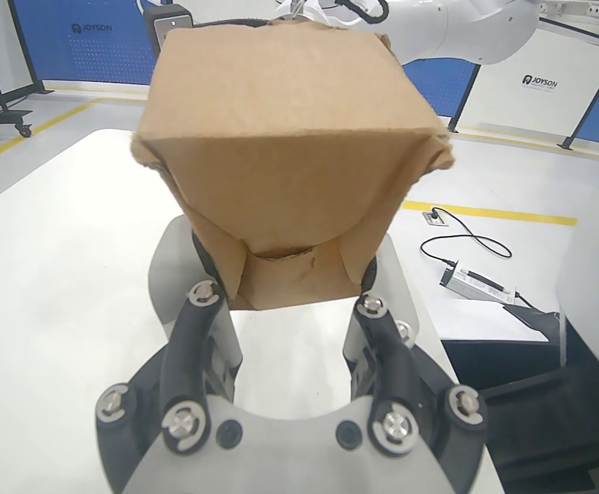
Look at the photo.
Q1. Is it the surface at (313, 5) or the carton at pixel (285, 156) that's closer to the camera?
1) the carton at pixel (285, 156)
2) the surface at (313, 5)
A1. 1

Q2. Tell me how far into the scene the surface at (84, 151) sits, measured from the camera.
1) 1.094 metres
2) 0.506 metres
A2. 2

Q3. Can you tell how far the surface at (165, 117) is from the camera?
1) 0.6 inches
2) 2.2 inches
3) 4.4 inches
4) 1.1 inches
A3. 2

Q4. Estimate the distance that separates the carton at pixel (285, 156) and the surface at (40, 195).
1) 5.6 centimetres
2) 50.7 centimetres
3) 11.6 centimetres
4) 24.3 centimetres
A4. 2

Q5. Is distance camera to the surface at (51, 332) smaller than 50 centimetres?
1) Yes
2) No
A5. 1

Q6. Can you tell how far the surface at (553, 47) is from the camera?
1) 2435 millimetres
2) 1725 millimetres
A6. 1

